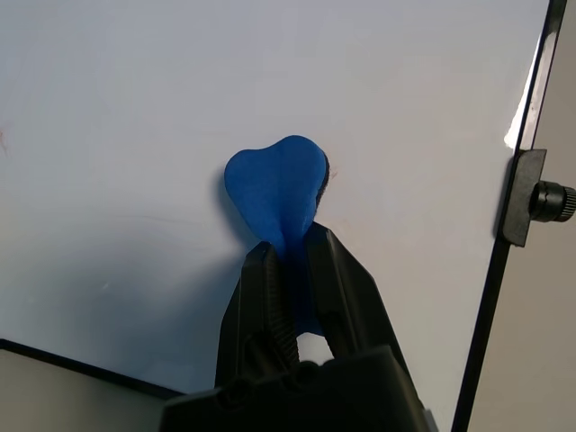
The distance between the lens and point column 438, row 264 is 15 centimeters.
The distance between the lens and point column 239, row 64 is 15 centimeters.
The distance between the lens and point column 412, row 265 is 15 centimeters.
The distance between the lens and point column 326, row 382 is 6 centimeters.
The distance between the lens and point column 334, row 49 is 15 centimeters.
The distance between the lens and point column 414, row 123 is 15 centimeters.
